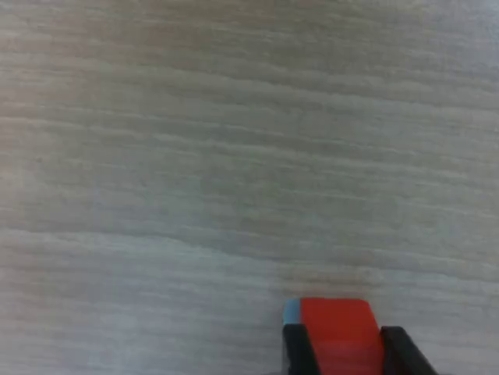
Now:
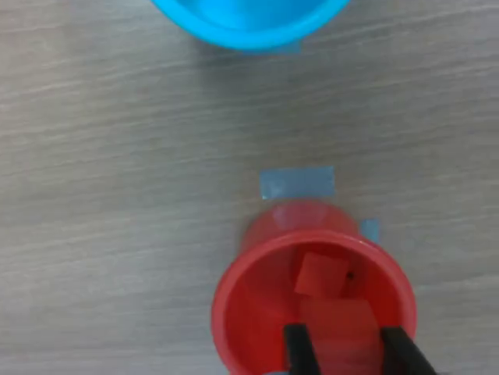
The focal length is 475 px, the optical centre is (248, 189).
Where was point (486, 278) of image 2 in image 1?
[80, 237]
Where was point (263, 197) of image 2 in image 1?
out of view
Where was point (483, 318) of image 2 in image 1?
[75, 303]
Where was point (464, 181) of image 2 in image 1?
[39, 51]
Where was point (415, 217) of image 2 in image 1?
out of view
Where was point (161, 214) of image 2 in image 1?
out of view
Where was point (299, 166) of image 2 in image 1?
out of view
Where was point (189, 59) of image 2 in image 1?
out of view
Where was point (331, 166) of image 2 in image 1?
out of view
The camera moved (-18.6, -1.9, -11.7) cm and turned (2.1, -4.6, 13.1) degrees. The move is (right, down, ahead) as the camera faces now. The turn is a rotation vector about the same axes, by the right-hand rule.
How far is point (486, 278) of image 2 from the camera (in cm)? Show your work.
In image 1: (80, 237)
Lens distortion: small
Without the rotation = (80, 237) rotated by (-2.1, 4.6, -13.1) degrees = (137, 285)
Disparity in x = 137 - 486 = -349 px
Pixels from centre = 137 - 248 = -111 px
Depth = (focal length * move right - pixels from centre * move ahead) / disparity = (475 * (-18.6) - (-111) * (-11.7)) / (-349) = (-8835 - 1298.7) / (-349) = -10133.7 / (-349) = 29.0 cm
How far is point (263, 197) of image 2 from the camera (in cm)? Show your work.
In image 1: out of view, so can't triangulate
Depth ~ 28.5 cm
